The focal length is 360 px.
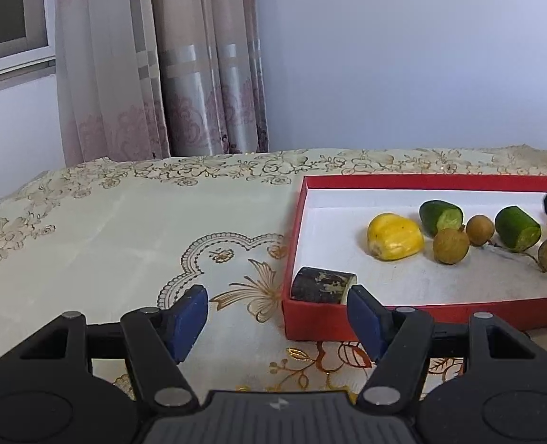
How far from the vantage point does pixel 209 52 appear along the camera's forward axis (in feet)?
2.737

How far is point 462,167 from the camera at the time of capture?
430 millimetres

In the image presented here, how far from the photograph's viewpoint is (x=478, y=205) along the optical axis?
1.082ft

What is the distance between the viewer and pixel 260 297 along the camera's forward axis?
0.257 m

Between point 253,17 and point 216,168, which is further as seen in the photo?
point 253,17

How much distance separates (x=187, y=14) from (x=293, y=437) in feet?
2.800

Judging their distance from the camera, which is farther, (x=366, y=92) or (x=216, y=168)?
(x=366, y=92)

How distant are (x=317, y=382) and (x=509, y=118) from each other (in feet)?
3.299

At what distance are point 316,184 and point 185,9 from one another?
24.24 inches

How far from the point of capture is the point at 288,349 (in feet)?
0.690

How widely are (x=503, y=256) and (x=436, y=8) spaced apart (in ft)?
2.849

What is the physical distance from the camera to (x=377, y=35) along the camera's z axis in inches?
36.65

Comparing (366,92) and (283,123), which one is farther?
(283,123)

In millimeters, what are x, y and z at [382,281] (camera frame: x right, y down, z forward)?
(81, 44, 253)

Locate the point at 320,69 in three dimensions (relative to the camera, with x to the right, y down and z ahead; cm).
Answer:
(15.3, -49.4, 107.6)

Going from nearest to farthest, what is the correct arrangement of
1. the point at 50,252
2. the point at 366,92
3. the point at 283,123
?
the point at 50,252, the point at 366,92, the point at 283,123

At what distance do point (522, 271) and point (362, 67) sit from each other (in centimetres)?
92.9

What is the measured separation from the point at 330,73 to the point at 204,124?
492mm

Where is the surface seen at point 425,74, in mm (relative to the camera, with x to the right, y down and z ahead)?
(448, -429, 914)

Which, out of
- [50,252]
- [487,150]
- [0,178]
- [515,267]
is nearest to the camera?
[515,267]

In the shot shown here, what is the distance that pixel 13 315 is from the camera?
0.782ft

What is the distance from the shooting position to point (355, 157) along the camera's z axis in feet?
1.568

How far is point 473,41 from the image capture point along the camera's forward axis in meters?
0.784
